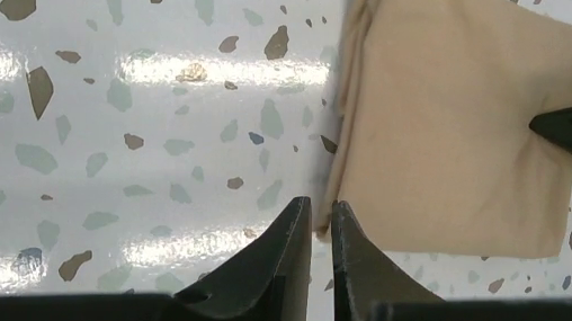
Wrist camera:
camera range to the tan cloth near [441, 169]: 35 centimetres.
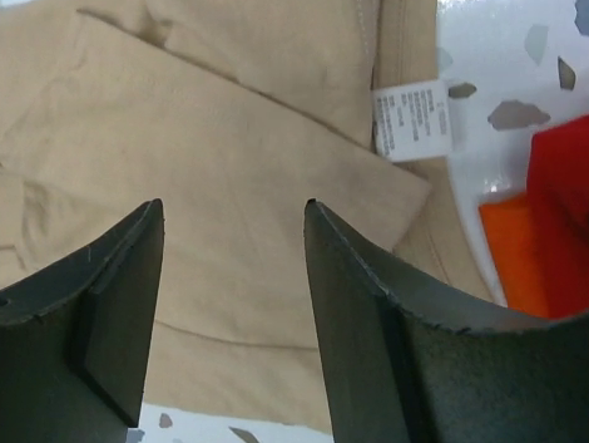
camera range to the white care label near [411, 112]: 21 centimetres.
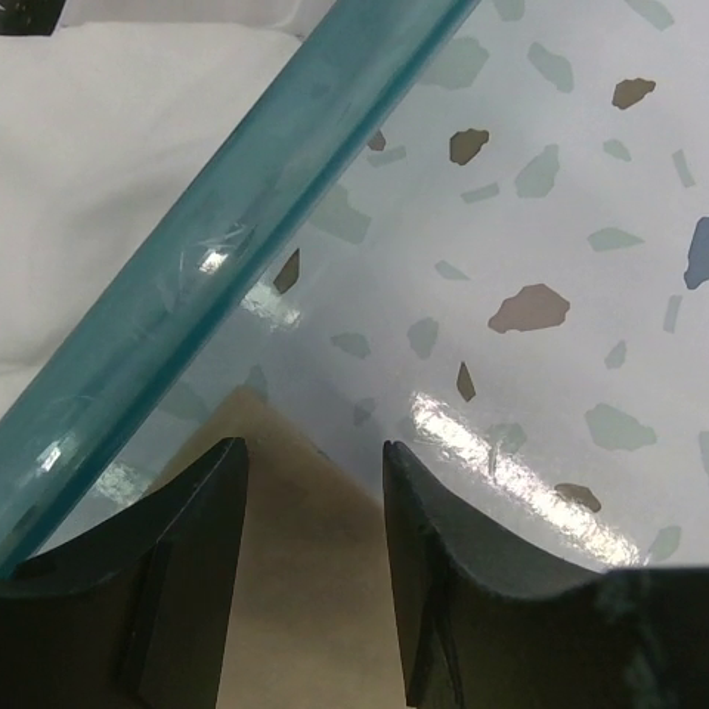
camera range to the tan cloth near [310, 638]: 16 centimetres.
